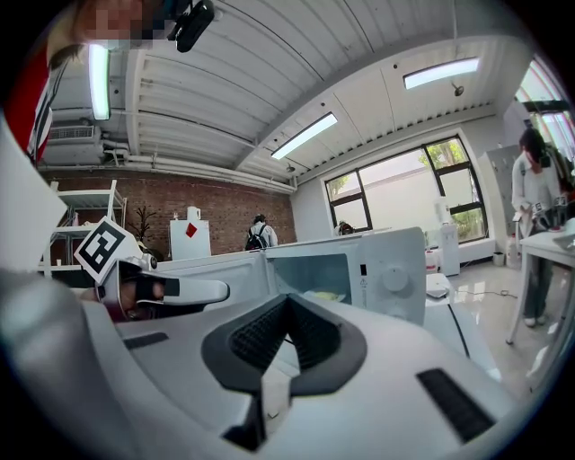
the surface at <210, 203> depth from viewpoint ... 7.4 feet.
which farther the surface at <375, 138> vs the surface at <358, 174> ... The surface at <358, 174>.
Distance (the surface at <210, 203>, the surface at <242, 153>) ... 3.6 feet.
